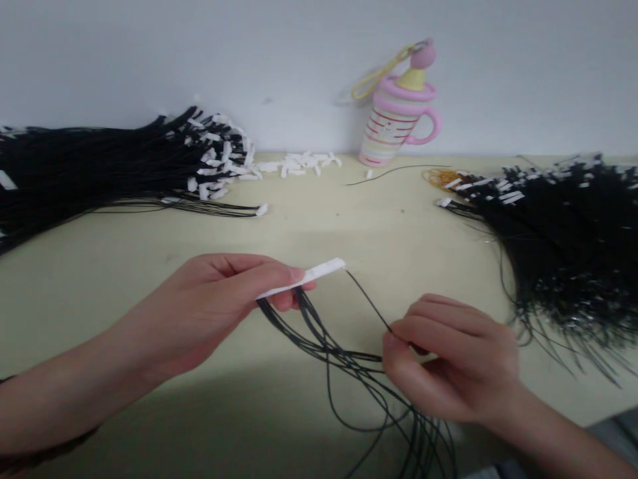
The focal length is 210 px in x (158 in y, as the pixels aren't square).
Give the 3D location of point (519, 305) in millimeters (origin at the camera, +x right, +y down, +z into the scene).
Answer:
(261, 114, 266)

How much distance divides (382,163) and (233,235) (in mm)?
357

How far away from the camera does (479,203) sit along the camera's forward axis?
38.7 cm

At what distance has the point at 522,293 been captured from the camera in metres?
0.283

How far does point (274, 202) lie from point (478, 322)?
0.315m

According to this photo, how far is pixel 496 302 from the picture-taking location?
0.896 ft

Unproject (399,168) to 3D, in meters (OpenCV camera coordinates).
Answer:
(0.179, -0.210, 0.461)

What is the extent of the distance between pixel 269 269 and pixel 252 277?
1.1 cm

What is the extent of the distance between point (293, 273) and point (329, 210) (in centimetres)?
24.2

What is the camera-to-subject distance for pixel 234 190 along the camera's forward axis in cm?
35.1

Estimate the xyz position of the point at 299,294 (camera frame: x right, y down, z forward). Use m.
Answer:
(-0.012, 0.047, 0.134)

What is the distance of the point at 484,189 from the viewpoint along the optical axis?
40.6cm

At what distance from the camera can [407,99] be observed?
12.65 inches

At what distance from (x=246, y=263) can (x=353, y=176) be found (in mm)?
350

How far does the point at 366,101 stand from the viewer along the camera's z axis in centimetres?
37.8

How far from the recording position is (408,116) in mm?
338

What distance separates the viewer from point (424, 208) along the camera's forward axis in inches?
14.92

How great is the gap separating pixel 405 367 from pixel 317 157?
46.0 centimetres
